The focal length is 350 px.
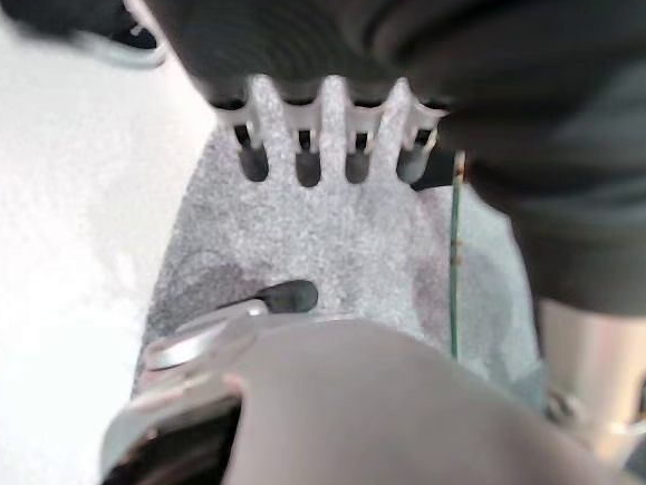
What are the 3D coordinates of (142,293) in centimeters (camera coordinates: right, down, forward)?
(-33.7, 9.6, 65.3)

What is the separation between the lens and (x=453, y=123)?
64 mm

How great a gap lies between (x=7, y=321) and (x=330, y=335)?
0.722 meters

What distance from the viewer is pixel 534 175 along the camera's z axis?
0.066m

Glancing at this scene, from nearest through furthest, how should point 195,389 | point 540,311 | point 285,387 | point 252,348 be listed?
point 540,311 → point 285,387 → point 195,389 → point 252,348

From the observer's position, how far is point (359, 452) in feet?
0.301

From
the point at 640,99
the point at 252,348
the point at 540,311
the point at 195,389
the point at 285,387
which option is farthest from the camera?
the point at 252,348

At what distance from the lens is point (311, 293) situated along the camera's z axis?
2.124 ft

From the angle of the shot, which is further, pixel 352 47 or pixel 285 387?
pixel 285 387

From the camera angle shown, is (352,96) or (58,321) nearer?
(352,96)

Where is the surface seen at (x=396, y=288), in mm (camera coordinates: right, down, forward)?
(152, 93, 696)

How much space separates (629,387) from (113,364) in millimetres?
736

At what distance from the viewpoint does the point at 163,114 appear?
698mm

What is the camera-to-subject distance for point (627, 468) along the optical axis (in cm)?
30.1

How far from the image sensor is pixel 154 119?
694 mm

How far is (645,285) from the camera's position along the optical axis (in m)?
0.059

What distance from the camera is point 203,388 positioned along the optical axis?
0.501ft

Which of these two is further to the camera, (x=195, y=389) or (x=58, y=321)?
(x=58, y=321)

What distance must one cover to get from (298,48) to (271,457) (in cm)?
10.2

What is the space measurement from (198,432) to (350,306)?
1.864 feet

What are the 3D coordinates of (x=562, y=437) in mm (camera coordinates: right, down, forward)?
(79, 65, 109)

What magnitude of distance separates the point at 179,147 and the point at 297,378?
662mm

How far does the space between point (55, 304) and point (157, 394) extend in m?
0.617
